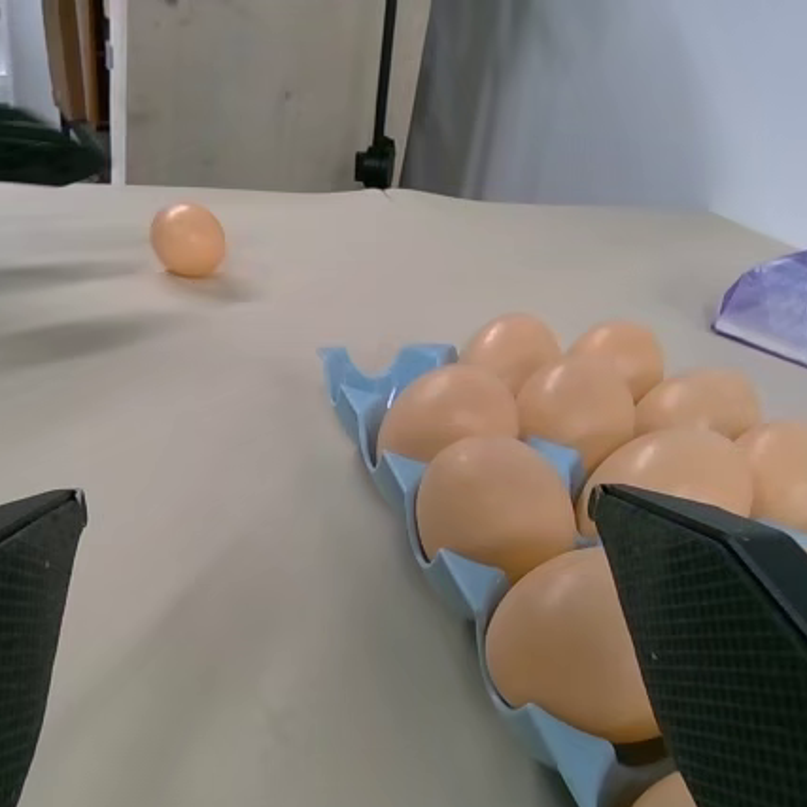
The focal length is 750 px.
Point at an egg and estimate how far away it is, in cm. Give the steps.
Pixel: (494, 505)
Edges: (422, 482), (574, 528)
Span in pixels = sqrt((574 - 422)**2 + (528 - 482)**2) = 159 px
Actual span ~ 4.2 cm
Distance from the camera = focal length * actual span / span in pixels = 750 * 4.2 / 159 = 19.8 cm
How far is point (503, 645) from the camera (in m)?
0.166
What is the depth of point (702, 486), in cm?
20.9
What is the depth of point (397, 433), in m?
0.238
